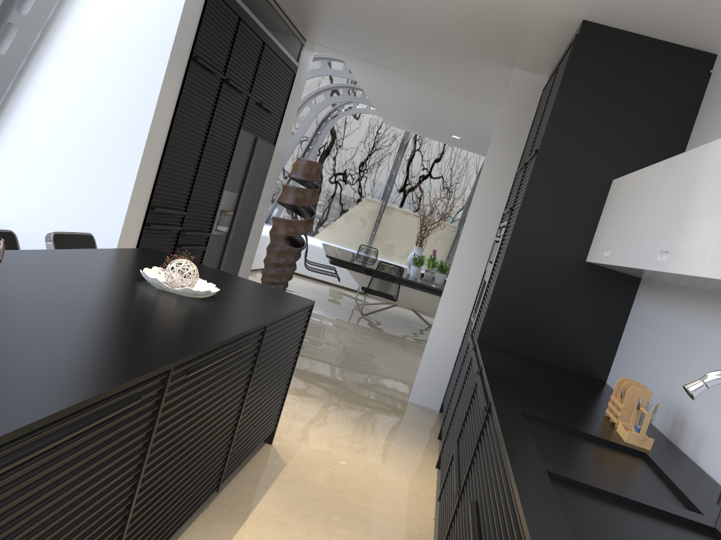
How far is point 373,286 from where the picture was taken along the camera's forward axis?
30.3ft

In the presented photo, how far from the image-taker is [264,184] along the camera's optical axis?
22.3 feet

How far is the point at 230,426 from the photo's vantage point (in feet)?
8.77

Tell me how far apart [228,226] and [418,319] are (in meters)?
5.66

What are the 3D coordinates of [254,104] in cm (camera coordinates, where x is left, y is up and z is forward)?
(94, 146, 583)

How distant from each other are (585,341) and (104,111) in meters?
3.38

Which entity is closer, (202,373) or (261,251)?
(202,373)

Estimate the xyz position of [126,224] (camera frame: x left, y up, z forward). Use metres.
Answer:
(1.53, 0.30, 4.35)

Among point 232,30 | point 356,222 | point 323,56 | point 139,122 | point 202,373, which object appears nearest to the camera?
point 202,373

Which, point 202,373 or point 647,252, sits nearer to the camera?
point 202,373

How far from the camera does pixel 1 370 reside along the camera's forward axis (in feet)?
4.55

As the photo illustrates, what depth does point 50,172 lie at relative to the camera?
14.4ft

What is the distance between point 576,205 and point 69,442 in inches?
131

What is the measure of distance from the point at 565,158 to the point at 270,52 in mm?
2990

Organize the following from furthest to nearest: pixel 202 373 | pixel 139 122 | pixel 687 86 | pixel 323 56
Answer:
pixel 323 56 > pixel 139 122 > pixel 687 86 > pixel 202 373

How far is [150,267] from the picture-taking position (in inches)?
124

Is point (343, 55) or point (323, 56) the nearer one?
point (343, 55)

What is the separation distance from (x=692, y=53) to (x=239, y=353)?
3.21 metres

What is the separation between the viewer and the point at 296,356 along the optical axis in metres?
3.69

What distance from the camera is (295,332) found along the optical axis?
3.44 metres

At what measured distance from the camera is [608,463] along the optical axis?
86.4 inches

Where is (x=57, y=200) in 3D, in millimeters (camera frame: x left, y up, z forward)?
(1999, 460, 4375)

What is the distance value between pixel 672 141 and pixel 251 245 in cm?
432
